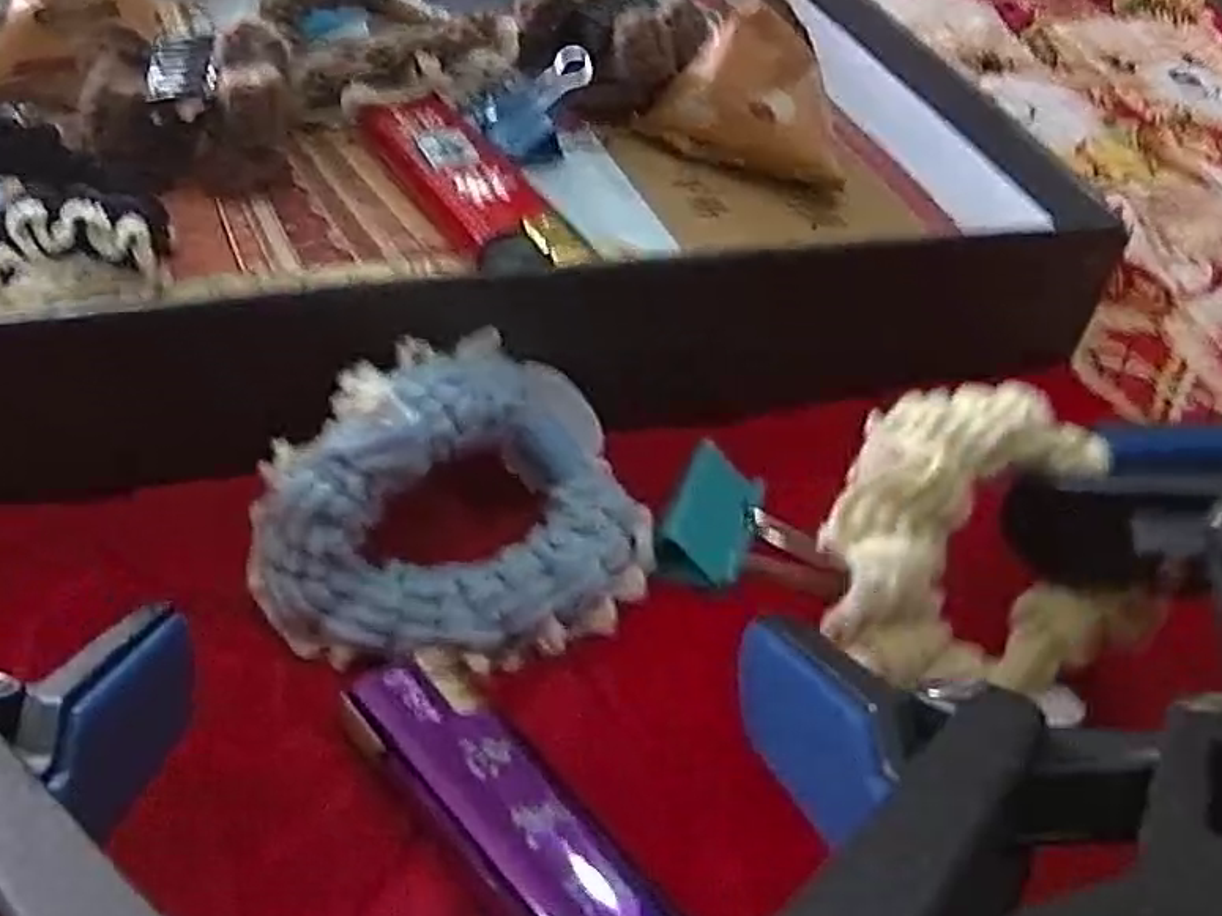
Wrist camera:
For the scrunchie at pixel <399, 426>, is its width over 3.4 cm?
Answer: yep
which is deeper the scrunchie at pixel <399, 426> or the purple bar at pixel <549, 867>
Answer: the scrunchie
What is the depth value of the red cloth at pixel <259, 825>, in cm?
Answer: around 15.7 cm
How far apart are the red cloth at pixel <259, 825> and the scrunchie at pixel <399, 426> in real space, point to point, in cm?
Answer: around 6.3 cm
